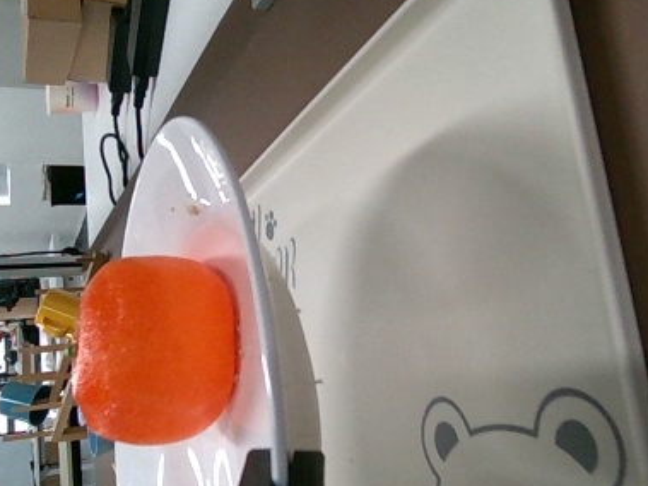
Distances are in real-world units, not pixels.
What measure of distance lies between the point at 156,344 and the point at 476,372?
0.383 ft

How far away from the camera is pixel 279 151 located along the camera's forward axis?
0.397 meters

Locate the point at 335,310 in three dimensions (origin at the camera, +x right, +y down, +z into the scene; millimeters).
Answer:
(6, 36, 350)

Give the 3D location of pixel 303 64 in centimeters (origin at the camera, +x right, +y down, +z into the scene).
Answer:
(-1.2, -10.4, 38.8)

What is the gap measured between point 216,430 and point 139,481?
0.091m

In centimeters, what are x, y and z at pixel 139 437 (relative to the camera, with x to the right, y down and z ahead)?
(-6.3, 6.7, 22.6)

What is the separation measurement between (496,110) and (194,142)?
0.349ft

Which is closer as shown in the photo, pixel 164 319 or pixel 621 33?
pixel 621 33

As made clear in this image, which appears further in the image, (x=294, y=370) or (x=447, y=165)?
(x=447, y=165)

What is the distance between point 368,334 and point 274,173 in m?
0.144

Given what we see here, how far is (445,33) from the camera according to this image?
26.0 centimetres

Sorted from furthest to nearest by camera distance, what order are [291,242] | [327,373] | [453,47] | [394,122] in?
1. [291,242]
2. [327,373]
3. [394,122]
4. [453,47]

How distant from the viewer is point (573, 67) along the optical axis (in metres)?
0.199

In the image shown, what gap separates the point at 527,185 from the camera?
0.729 ft

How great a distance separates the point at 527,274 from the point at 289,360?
0.304 ft

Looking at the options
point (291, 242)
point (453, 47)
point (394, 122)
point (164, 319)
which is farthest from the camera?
point (291, 242)

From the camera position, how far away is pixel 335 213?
1.140ft

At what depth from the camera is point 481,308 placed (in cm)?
24.4

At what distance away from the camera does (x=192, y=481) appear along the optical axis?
26.1 cm

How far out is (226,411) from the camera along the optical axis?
238 mm

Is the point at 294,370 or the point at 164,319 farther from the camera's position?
the point at 164,319

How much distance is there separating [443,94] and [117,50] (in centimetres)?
72.6

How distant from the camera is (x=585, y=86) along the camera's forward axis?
0.200 m
